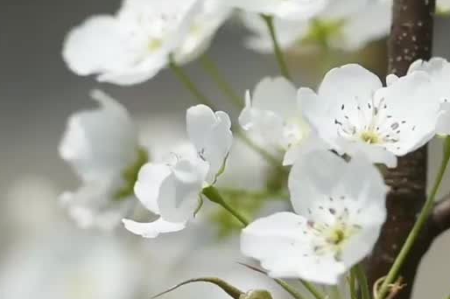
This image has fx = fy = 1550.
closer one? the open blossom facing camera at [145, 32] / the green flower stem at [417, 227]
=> green flower stem
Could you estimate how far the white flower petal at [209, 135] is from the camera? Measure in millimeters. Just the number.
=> 256
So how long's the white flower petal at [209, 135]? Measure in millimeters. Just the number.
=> 13
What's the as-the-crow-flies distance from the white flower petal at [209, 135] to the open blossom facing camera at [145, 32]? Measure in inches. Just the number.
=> 2.4
